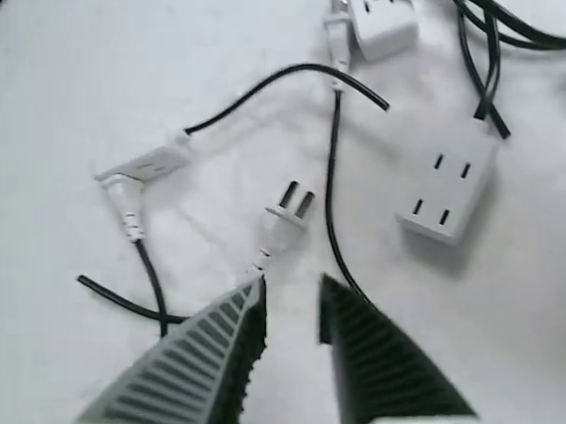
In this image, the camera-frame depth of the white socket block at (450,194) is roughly 7 inches.
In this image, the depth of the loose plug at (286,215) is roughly 8 inches.
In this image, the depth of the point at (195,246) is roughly 9 inches.
